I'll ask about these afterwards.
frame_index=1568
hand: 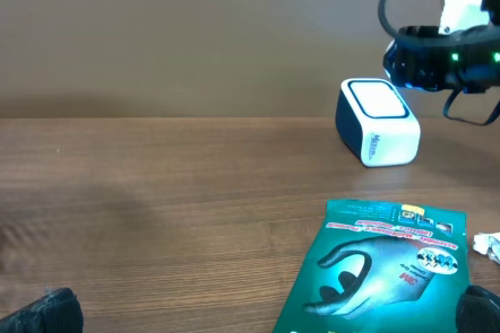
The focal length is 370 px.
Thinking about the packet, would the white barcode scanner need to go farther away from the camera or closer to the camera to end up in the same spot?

closer

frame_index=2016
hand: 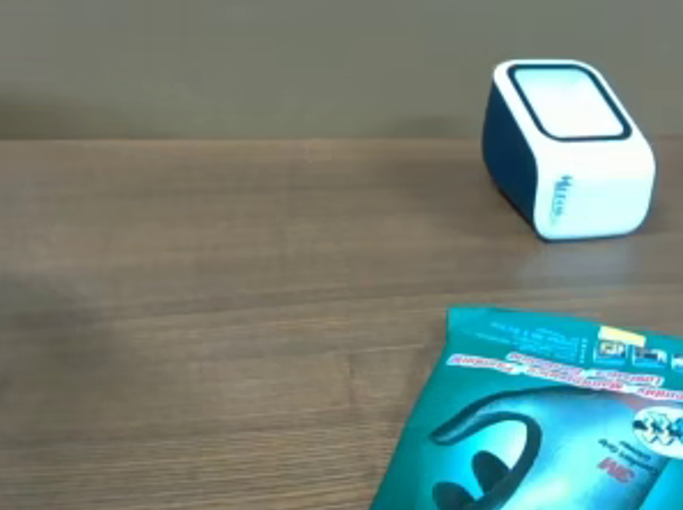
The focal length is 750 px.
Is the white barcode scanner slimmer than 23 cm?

yep

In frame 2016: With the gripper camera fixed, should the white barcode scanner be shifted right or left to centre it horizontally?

left

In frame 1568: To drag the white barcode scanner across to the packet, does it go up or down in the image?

down

